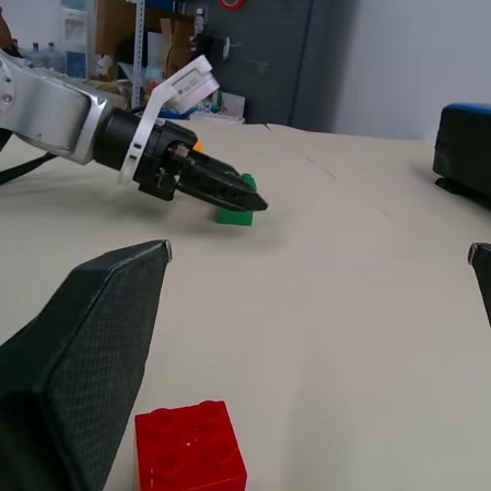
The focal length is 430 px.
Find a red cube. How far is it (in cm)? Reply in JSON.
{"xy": [191, 449], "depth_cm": 13.9}
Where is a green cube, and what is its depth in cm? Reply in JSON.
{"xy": [235, 217], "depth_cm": 38.8}
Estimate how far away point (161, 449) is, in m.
0.14
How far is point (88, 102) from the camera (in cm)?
32.6
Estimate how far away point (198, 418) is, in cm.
15.0
